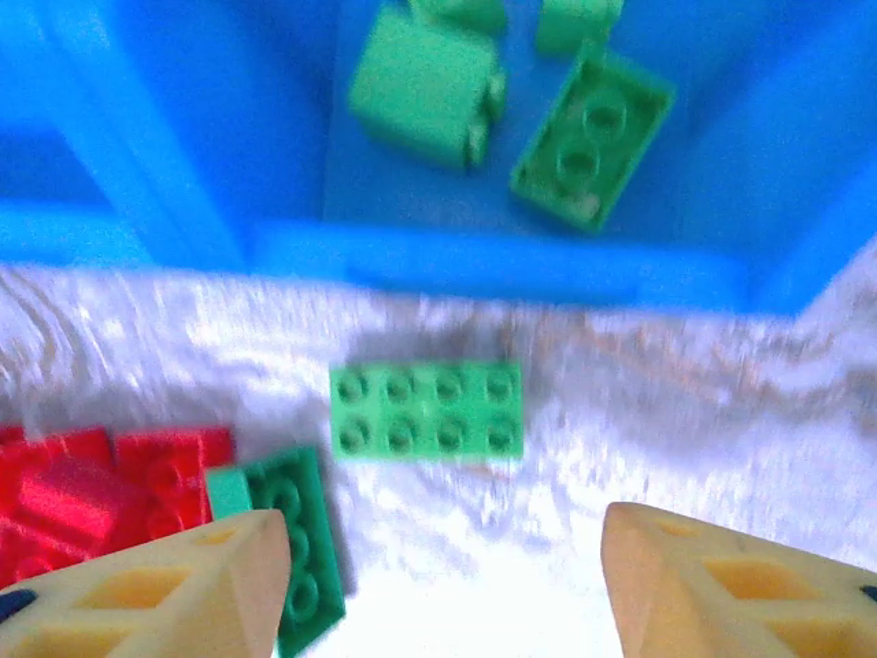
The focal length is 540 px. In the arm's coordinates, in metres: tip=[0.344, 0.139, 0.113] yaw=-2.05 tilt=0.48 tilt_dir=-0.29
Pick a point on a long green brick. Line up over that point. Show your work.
Long green brick: at (428, 409)
Spot straight below the gripper: (470, 447)
Offset right in the image ≈ -0.013 m
Offset up in the image ≈ 0.012 m
Image right, in the arm's axes = (cos(yaw), sin(yaw)) = (cos(-2.05), sin(-2.05)) = (-0.461, -0.887)
Image up, in the arm's axes = (-sin(yaw), cos(yaw)) = (0.887, -0.461)
Move = offset right × image right + offset up × image up = -0.013 × (-0.461, -0.887) + 0.012 × (0.887, -0.461) = (0.017, 0.006) m
Target = tip + move = (0.344, 0.139) + (0.017, 0.006) = (0.361, 0.145) m
Length of the move = √(0.017² + 0.006²) = 0.018 m
Lined up to begin with (within 0.02 m)? 0.018 < 0.02, so yes
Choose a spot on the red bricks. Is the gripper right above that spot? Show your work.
Red bricks: at (108, 480)
Spot straight below the gripper: (470, 447)
Offset right in the image ≈ -0.114 m
Offset up in the image ≈ -0.008 m
Image right, in the arm's axes = (cos(yaw), sin(yaw)) = (cos(-2.05), sin(-2.05)) = (-0.461, -0.887)
Image up, in the arm's axes = (-sin(yaw), cos(yaw)) = (0.887, -0.461)
Move = offset right × image right + offset up × image up = -0.114 × (-0.461, -0.887) + (-0.008) × (0.887, -0.461) = (0.045, 0.105) m
Target = tip + move = (0.344, 0.139) + (0.045, 0.105) = (0.389, 0.244) m
Length of the move = √(0.045² + 0.105²) = 0.114 m
Lined up (within 0.02 m)? 0.114 ≥ 0.02, so no
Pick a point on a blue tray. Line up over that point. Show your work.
Blue tray: at (480, 261)
Spot straight below the gripper: (470, 447)
Offset right in the image ≈ 0.006 m
Offset up in the image ≈ 0.055 m
Image right, in the arm's axes = (cos(yaw), sin(yaw)) = (cos(-2.05), sin(-2.05)) = (-0.461, -0.887)
Image up, in the arm's axes = (-sin(yaw), cos(yaw)) = (0.887, -0.461)
Move = offset right × image right + offset up × image up = 0.006 × (-0.461, -0.887) + 0.055 × (0.887, -0.461) = (0.046, -0.031) m
Target = tip + move = (0.344, 0.139) + (0.046, -0.031) = (0.390, 0.108) m
Length of the move = √(0.046² + (-0.031)²) = 0.055 m
Lined up to begin with (within 0.02 m)? 0.055 ≥ 0.02, so no
